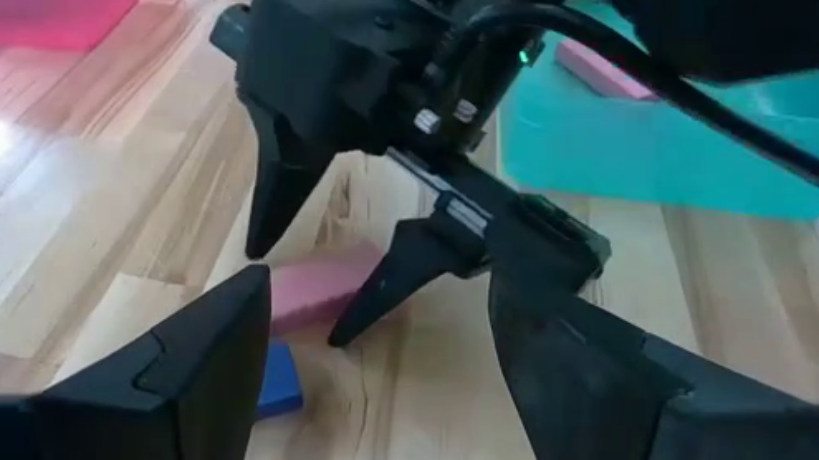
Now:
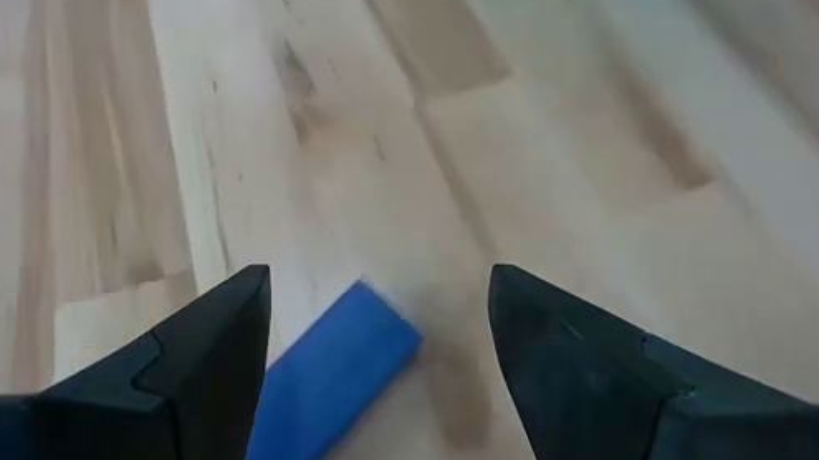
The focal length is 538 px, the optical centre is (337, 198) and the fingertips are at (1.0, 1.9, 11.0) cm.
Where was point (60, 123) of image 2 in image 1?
[187, 169]
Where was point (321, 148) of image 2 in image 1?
[326, 252]
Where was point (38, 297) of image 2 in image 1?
[113, 262]
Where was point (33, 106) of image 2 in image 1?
[180, 154]
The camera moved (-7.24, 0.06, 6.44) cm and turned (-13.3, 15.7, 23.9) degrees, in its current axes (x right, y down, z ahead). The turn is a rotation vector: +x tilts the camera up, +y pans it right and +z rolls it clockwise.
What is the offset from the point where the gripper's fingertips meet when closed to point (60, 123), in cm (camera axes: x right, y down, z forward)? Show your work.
In image 1: (187, 169)
Lens distortion: small
Corrected for the turn = (187, 169) rotated by (13.3, -15.7, -23.9) degrees = (-20, 140)
Disparity in x = -20 - 60 = -80 px
Pixels from centre = -20 - 337 = -357 px
Depth = (focal length × move right - pixels from centre × move ahead) / disparity = (538 × (-7.24) - (-357) × 6.44) / (-80) = (-3895.12 - (-2299.08)) / (-80) = -1596.04 / (-80) = 20.0 cm
Right of the camera = (x - centre x) × depth / focal length = (60 - 337) × 20.0 / 538 = -10.3 cm
Down from the camera = (y - centre y) × depth / focal length = (123 - 198) × 20.0 / 538 = -2.8 cm
From the fingertips = (right, down, depth) - fingertips = (-10.3, -2.8, 20.0) - (1.0, 1.9, 11.0) = (-11.3, -4.7, 9.0) cm
Would closing now pinch that exact spot? no
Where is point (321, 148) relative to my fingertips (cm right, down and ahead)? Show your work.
In image 1: (326, 252)
Lens distortion: small
Corrected for the turn = (326, 252) rotated by (13.3, -15.7, -23.9) degrees = (175, 161)
Disparity in x = 175 - 321 = -146 px
Pixels from centre = 175 - 337 = -162 px
Depth = (focal length × move right - pixels from centre × move ahead) / disparity = (538 × (-7.24) - (-162) × 6.44) / (-146) = (-3895.12 - (-1043.28)) / (-146) = -2851.84 / (-146) = 19.5 cm
Right of the camera = (x - centre x) × depth / focal length = (321 - 337) × 19.5 / 538 = -0.6 cm
Down from the camera = (y - centre y) × depth / focal length = (148 - 198) × 19.5 / 538 = -1.8 cm
From the fingertips = (right, down, depth) - fingertips = (-0.6, -1.8, 19.5) - (1.0, 1.9, 11.0) = (-1.6, -3.7, 8.5) cm
Would closing now pinch that exact spot? no
